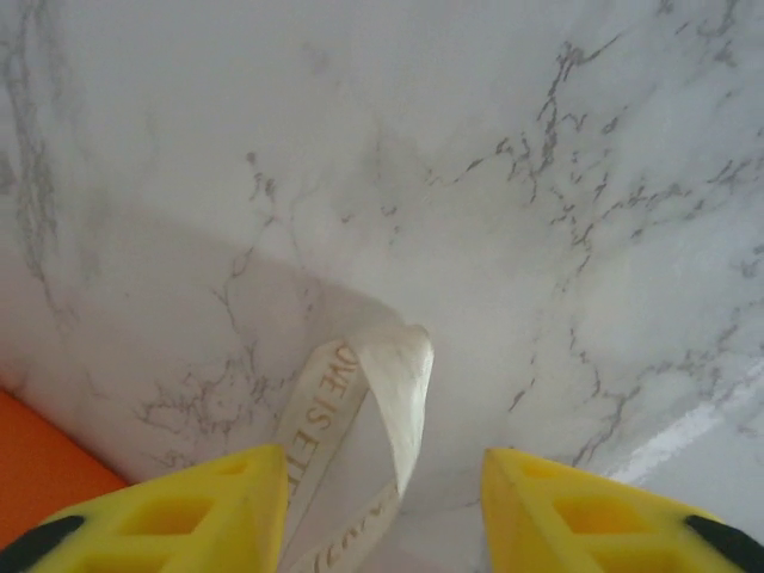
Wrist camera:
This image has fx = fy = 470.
Q1. Tell me the gap between the fingertips and the cream lettered ribbon.
A1. 40 millimetres

